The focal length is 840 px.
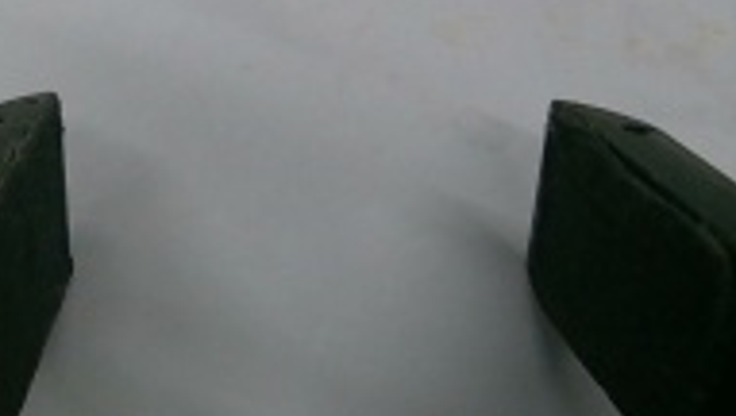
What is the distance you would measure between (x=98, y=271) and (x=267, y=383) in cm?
2.6

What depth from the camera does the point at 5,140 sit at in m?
0.077

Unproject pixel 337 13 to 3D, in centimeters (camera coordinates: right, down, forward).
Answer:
(-0.5, -3.0, 12.7)

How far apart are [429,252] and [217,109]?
35mm

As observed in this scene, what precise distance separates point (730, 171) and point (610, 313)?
53mm

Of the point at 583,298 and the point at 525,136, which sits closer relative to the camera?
the point at 583,298

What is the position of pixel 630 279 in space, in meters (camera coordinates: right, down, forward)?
(0.023, 0.006, 0.081)

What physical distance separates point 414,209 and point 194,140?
0.031m

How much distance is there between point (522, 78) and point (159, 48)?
0.054m

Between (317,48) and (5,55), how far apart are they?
4.6 centimetres

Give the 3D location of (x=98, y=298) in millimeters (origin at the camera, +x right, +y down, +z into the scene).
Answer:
(-34, 11, 103)

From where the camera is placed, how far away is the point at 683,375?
74mm

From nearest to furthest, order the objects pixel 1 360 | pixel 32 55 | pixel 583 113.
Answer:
pixel 1 360 < pixel 583 113 < pixel 32 55

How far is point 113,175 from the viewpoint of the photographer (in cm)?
11.0

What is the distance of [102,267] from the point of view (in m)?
0.105

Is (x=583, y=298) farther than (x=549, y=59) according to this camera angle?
No

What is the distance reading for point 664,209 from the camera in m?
0.076

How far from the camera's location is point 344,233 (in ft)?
0.368

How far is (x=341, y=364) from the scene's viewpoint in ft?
0.345

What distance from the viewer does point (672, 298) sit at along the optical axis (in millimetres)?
75

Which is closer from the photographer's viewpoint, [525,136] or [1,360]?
[1,360]

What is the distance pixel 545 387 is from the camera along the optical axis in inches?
4.28

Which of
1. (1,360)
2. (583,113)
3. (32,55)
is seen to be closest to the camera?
(1,360)
